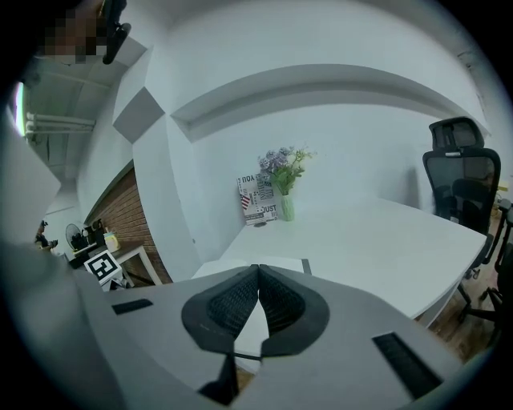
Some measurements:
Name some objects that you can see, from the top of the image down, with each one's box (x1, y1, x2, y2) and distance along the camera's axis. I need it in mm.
purple flower bouquet: [258, 147, 314, 196]; 465 mm
newspaper print board: [237, 174, 277, 225]; 623 mm
green vase: [281, 195, 295, 221]; 550 mm

